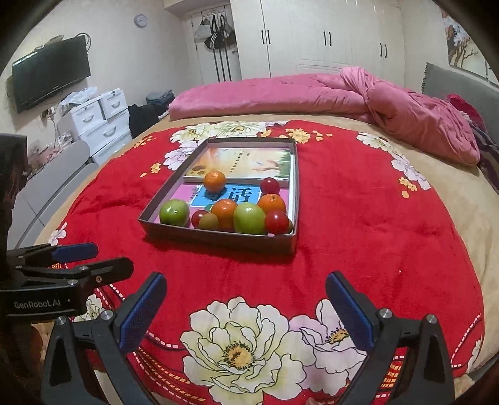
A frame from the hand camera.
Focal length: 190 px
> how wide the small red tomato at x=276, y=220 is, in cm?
2.7 cm, roughly.
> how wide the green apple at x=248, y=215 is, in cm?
3.8 cm, roughly.
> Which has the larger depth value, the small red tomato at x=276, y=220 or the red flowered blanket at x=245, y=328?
The small red tomato, by depth.
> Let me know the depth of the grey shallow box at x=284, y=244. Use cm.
The camera is 21.8 cm from the grey shallow box at x=284, y=244.
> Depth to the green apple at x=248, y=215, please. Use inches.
Roughly 8.9 in from the viewpoint.
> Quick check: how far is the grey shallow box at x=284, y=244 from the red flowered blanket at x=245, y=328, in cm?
Roughly 10.4 cm in a straight line.
